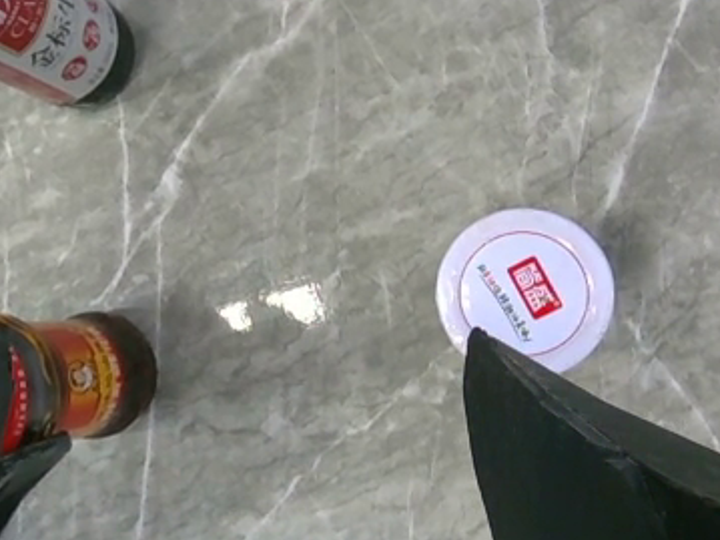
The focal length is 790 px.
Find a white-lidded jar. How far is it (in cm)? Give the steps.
Pixel: (528, 278)
Opposite edges: (442, 268), (613, 304)
Span in the image = sqrt((613 - 442)^2 + (304 - 268)^2) = 175 px
Physical span: about 5.9 cm
Distance from the camera = focal length * physical span / span in the image = 790 * 5.9 / 175 = 26.6 cm
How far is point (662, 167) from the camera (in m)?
0.36
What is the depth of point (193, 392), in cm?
41.9
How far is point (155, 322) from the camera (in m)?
0.43
